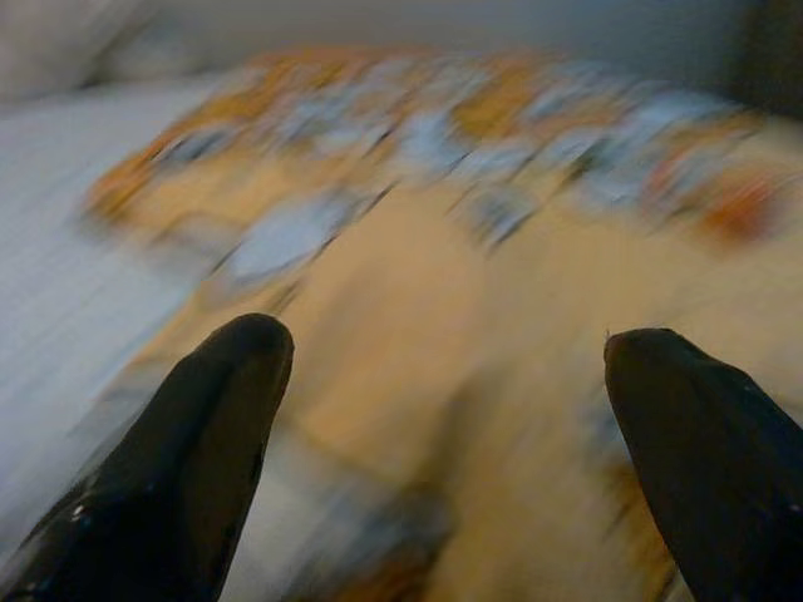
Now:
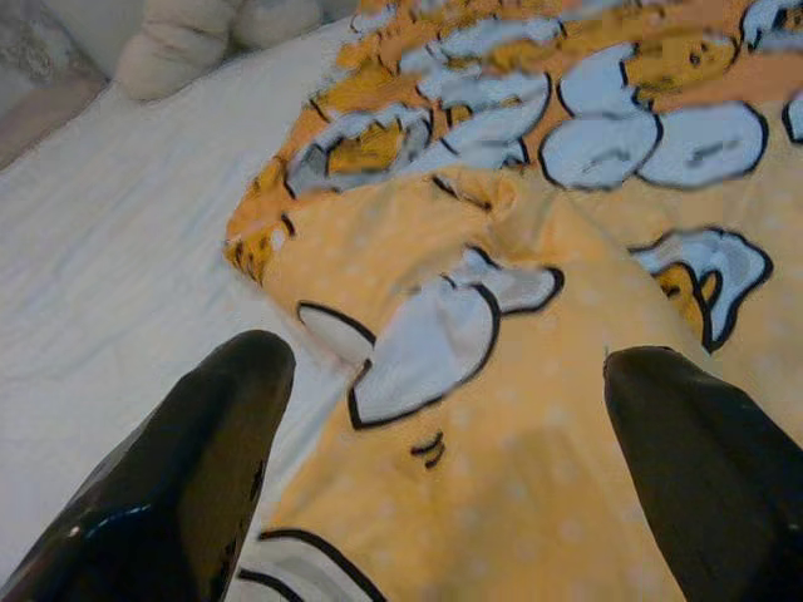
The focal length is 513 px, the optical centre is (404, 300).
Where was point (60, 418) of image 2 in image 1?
out of view
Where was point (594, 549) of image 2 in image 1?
[384, 338]
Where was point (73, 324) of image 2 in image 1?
out of view
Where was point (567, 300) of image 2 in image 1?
[371, 218]
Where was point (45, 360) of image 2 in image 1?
out of view
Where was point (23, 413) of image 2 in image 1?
out of view
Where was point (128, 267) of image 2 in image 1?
out of view
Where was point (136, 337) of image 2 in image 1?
out of view
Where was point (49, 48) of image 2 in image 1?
out of view
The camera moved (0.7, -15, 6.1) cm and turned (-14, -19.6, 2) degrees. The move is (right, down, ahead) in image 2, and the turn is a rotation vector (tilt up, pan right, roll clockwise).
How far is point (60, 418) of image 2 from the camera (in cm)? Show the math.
Match in image 1: out of view, so can't triangulate
Depth by eye ≈ 41.0 cm
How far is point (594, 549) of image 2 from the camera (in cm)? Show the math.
Match in image 1: (384, 338)
Lens distortion: small
With the camera's turn undone = (384, 338) rotated by (14, 19.6, -2) degrees = (565, 207)
Shift in y = 207 - 549 = -342 px
Pixels from centre = 207 - 300 = -93 px
Depth = (focal length × move down - pixels from centre × move ahead) / shift = (513 × (-15) - (-93) × 6.1) / (-342) = (-7695 - (-567.3)) / (-342) = -7127.7 / (-342) = 20.8 cm
